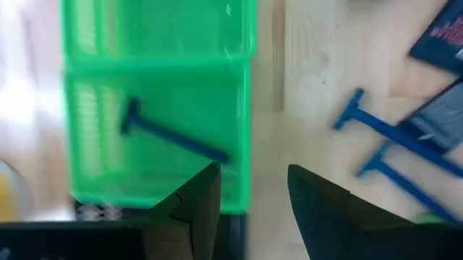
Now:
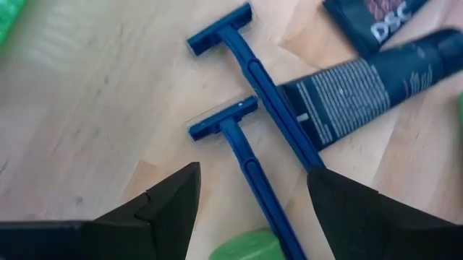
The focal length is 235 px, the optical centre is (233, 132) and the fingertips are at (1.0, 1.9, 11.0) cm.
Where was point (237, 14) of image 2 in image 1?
[356, 98]
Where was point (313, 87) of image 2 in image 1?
[427, 116]
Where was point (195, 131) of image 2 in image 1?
[358, 173]
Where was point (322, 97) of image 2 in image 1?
[437, 120]
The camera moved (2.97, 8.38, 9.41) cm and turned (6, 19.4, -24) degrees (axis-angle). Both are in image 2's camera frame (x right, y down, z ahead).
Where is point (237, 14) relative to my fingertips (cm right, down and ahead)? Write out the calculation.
Same point in image 1: (356, 98)
Lens distortion: small
Without the rotation = (356, 98) rotated by (-6, -19.4, 24) degrees = (267, 156)
Disparity in y = 156 − 14 = 142 px
Pixels from centre = 156 − 132 = 24 px
Depth = (focal length × move down − pixels from centre × move ahead) ÷ disparity = (235 × 8.38 − 24 × 9.41) ÷ 142 = (1969.3 − 225.84) ÷ 142 = 1743.46 ÷ 142 = 12.3 cm
Right of the camera = (x − centre x) × depth ÷ focal length = (237 − 233) × 12.3 ÷ 235 = 0.2 cm
Down from the camera = (y − centre y) × depth ÷ focal length = (14 − 132) × 12.3 ÷ 235 = -6.2 cm
From the fingertips = (right, down, depth) − fingertips = (0.2, -6.2, 12.3) − (1.0, 1.9, 11.0) = (-0.8, -8.1, 1.3) cm
Would the fingertips close on that exact spot? no
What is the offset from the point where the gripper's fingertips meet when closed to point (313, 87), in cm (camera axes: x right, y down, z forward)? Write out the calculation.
Same point in image 1: (427, 116)
Lens distortion: small
Without the rotation = (427, 116) rotated by (-6, -19.4, 24) degrees = (310, 193)
Disparity in y = 193 − 87 = 106 px
Pixels from centre = 193 − 132 = 61 px
Depth = (focal length × move down − pixels from centre × move ahead) ÷ disparity = (235 × 8.38 − 61 × 9.41) ÷ 106 = (1969.3 − 574.01) ÷ 106 = 1395.29 ÷ 106 = 13.2 cm
Right of the camera = (x − centre x) × depth ÷ focal length = (313 − 233) × 13.2 ÷ 235 = 4.5 cm
Down from the camera = (y − centre y) × depth ÷ focal length = (87 − 132) × 13.2 ÷ 235 = -2.5 cm
From the fingertips = (right, down, depth) − fingertips = (4.5, -2.5, 13.2) − (1.0, 1.9, 11.0) = (3.5, -4.4, 2.2) cm
Would the fingertips close on that exact spot? no
